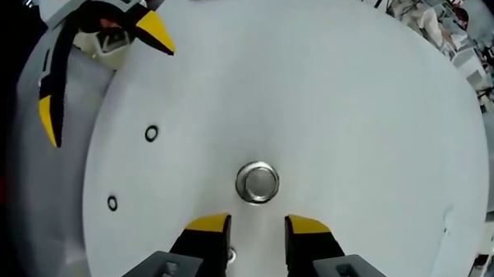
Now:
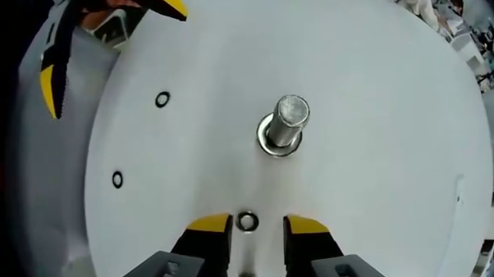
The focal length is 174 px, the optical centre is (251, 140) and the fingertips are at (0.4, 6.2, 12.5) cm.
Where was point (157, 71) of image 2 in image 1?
[148, 101]
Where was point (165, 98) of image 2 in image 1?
[154, 132]
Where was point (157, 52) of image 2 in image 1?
[148, 80]
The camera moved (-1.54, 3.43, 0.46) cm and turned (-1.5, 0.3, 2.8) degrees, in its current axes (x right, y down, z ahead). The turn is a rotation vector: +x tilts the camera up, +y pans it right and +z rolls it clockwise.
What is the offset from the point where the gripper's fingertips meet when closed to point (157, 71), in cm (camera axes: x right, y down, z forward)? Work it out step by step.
Same point in image 1: (148, 101)
Lens distortion: too large to triangulate
Depth ≈ 16.7 cm
Right of the camera ≈ -10.6 cm
Down from the camera ≈ -7.9 cm
Offset = (right, down, depth) - fingertips = (-10.6, -7.9, 16.7) - (0.4, 6.2, 12.5) = (-11.0, -14.1, 4.2) cm
Between the fingers? no
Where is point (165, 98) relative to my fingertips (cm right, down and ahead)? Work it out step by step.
Same point in image 1: (154, 132)
Lens distortion: too large to triangulate
Depth ≈ 15.9 cm
Right of the camera ≈ -8.7 cm
Down from the camera ≈ -4.3 cm
Offset = (right, down, depth) - fingertips = (-8.7, -4.3, 15.9) - (0.4, 6.2, 12.5) = (-9.1, -10.5, 3.4) cm
Between the fingers? no
